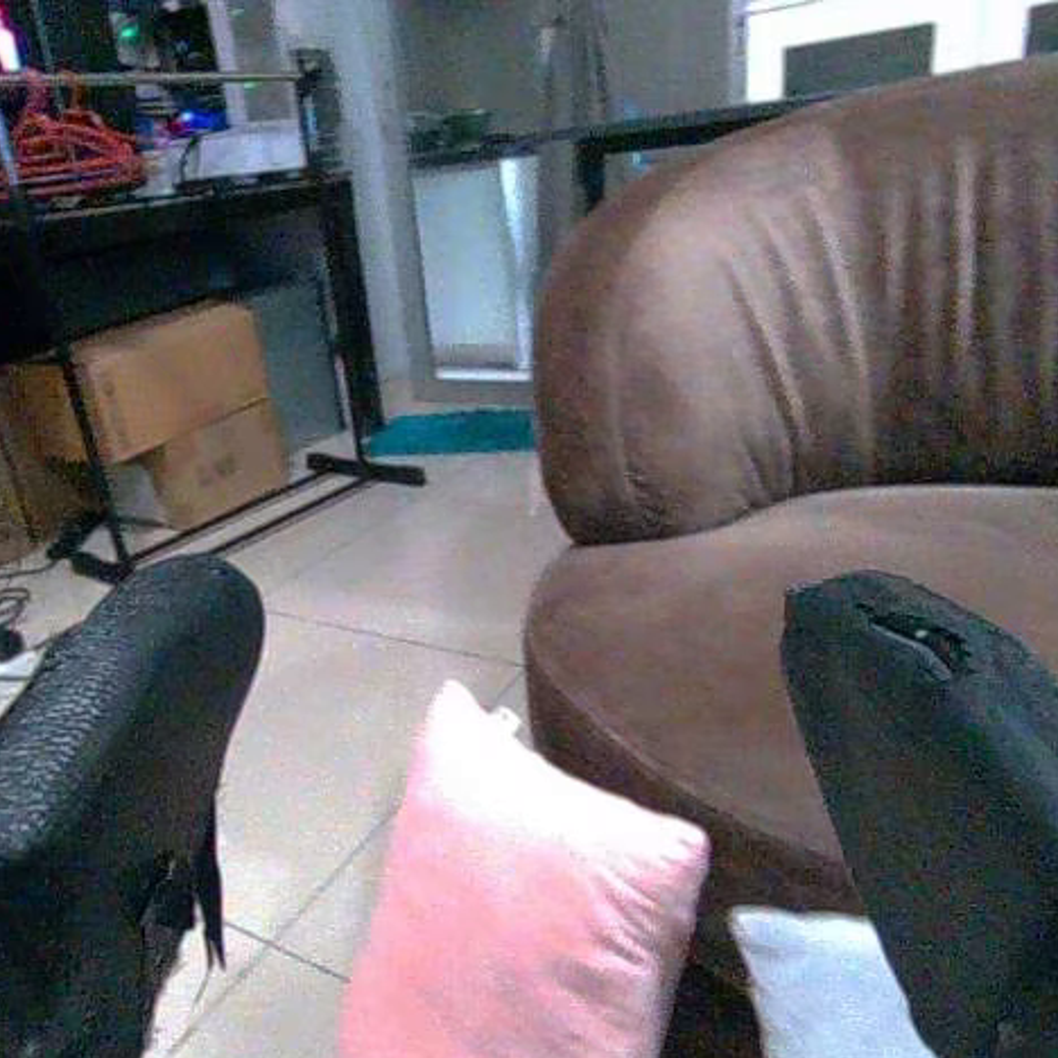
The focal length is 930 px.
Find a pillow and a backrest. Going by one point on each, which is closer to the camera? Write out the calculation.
Pillow: at (530, 932), depth ~ 55.2 cm
Backrest: at (903, 283), depth ~ 82.9 cm
Comparison: 55.2 < 82.9
Closer: pillow
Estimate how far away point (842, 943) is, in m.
0.417
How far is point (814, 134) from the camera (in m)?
0.866
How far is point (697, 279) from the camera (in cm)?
79.1
